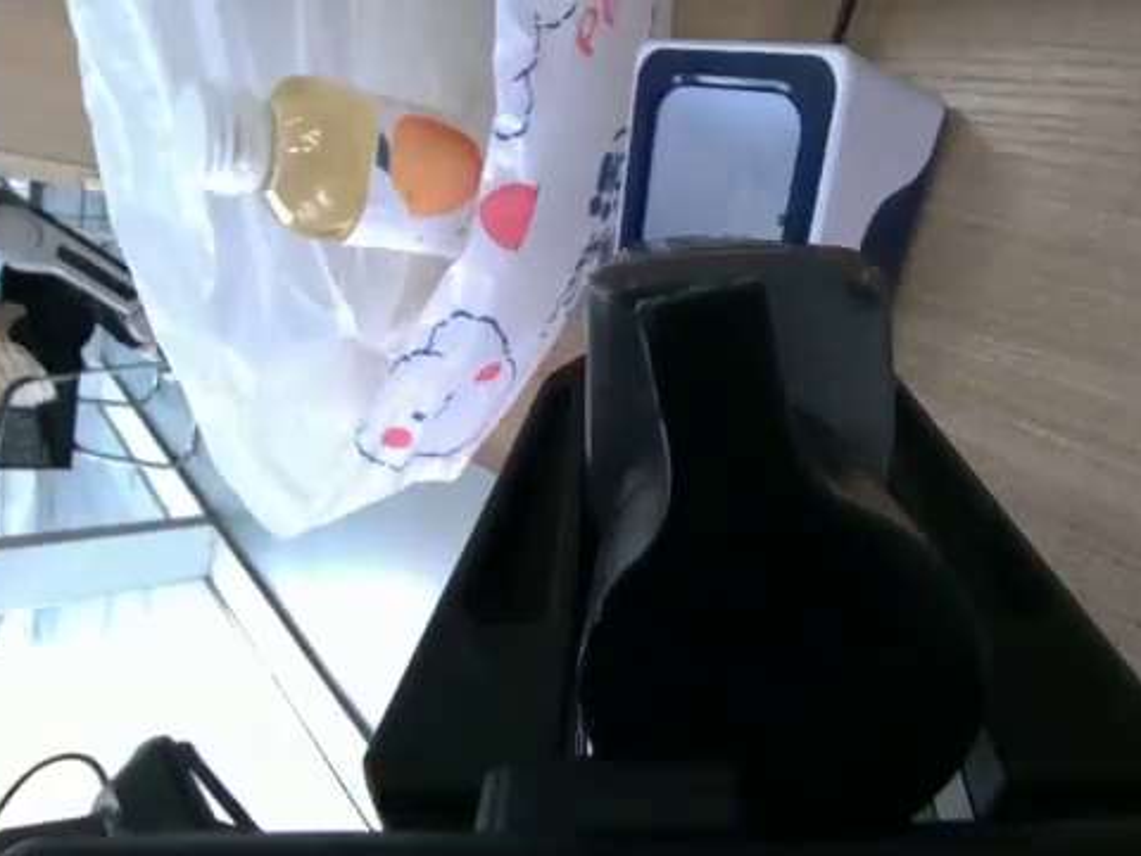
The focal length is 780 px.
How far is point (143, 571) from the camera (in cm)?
283.3
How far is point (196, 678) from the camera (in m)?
2.69
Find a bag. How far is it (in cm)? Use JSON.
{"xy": [352, 364], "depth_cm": 41.2}
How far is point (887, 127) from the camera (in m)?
0.24
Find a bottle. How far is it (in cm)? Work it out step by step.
Location: (362, 167)
Edge pixels: (299, 233), (347, 86)
Apparent span = sqrt((347 - 299)^2 + (233 - 86)^2) = 155 px
True span: about 6.0 cm
Depth = focal length * true span / apparent span = 780 * 6.0 / 155 = 30.2 cm
